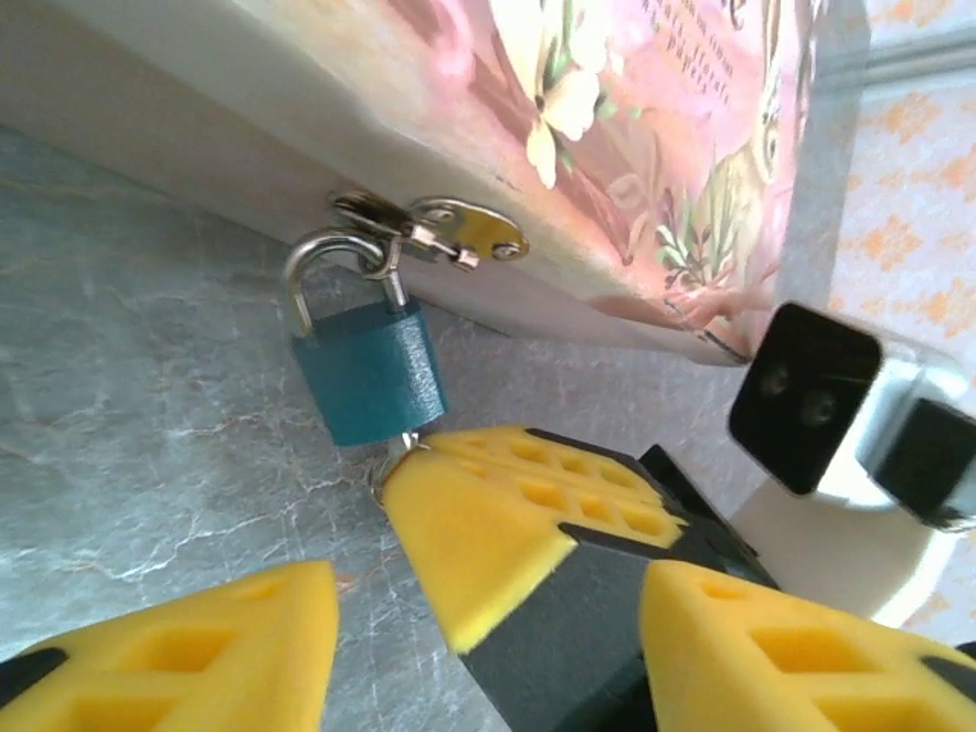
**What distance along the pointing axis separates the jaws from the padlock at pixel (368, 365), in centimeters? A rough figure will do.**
3

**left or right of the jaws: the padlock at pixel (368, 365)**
left

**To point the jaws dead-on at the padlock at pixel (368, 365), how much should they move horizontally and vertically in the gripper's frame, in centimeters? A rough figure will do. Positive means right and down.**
(-2, -2)

